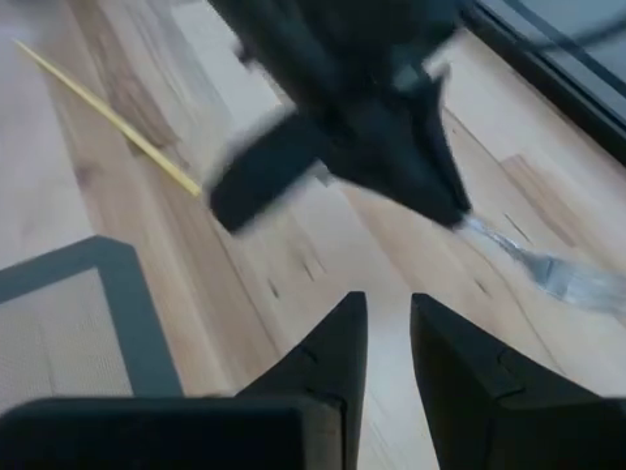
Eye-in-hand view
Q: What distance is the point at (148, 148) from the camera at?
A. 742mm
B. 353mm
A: B. 353mm
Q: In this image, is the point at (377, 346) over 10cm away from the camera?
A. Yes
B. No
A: A. Yes
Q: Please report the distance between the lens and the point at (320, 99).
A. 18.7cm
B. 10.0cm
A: A. 18.7cm
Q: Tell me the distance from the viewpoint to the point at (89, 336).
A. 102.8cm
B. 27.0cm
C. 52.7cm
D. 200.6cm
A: B. 27.0cm
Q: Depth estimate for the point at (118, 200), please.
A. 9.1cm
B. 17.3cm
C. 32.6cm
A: C. 32.6cm
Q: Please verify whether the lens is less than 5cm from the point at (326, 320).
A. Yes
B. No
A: B. No
